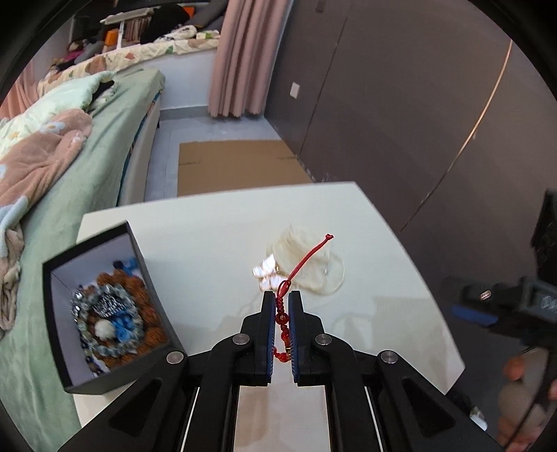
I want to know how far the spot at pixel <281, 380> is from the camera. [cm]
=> roughly 15.8 cm
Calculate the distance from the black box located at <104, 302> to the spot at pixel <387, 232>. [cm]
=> roughly 36.3 cm
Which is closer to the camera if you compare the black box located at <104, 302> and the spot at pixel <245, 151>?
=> the black box located at <104, 302>
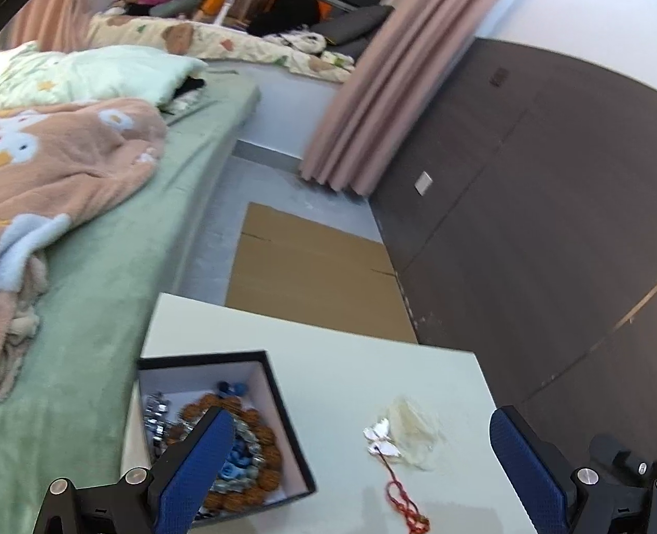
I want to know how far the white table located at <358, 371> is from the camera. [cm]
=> roughly 33.8 cm
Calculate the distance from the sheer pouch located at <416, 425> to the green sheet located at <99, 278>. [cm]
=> roughly 38.1 cm
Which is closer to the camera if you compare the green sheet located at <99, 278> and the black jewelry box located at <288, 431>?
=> the black jewelry box
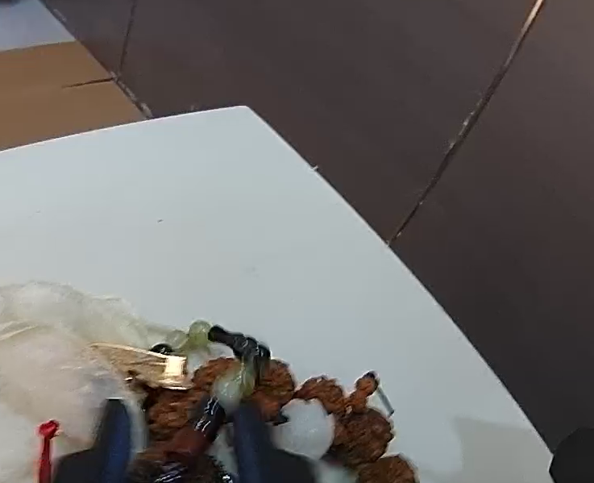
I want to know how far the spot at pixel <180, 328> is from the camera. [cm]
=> roughly 16.2 cm
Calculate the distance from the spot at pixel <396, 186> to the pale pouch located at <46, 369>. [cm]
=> roughly 56.5 cm
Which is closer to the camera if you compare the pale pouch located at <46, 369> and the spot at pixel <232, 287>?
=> the pale pouch located at <46, 369>
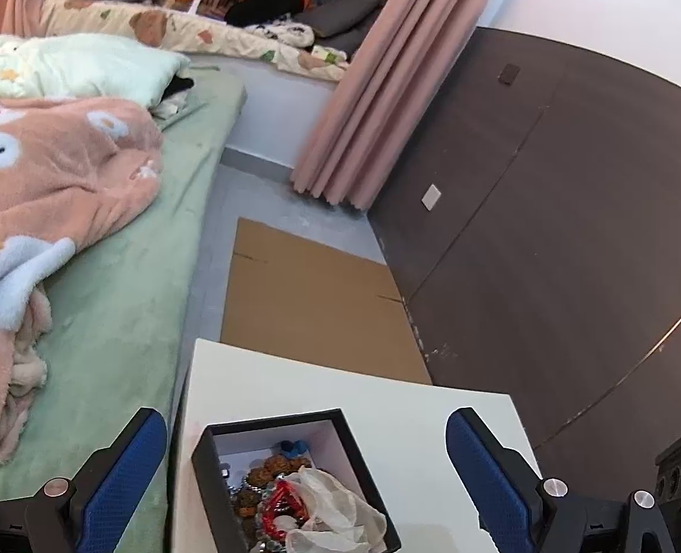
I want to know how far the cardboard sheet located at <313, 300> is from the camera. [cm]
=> roughly 117.3 cm
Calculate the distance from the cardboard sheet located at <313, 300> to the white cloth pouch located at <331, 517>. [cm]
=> roughly 98.9 cm
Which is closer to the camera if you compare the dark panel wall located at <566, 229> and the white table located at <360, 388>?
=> the white table
